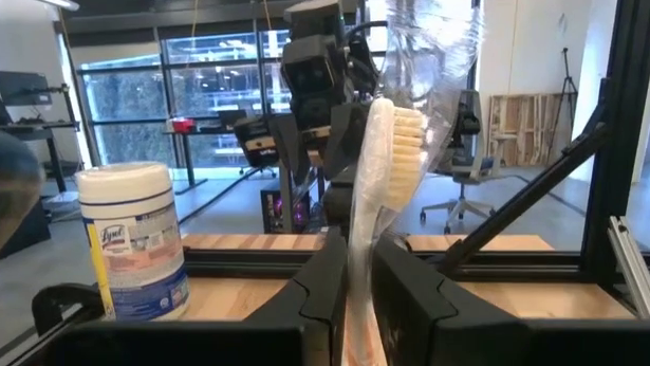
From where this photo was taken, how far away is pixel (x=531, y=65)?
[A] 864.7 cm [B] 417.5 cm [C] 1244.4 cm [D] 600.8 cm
[B] 417.5 cm
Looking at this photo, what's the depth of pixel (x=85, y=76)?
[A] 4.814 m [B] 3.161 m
[A] 4.814 m
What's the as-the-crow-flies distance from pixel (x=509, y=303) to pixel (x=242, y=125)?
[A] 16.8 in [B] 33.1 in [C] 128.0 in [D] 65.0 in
[A] 16.8 in
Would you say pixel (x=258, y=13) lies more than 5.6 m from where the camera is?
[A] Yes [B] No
[B] No
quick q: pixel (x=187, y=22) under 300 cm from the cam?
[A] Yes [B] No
[B] No
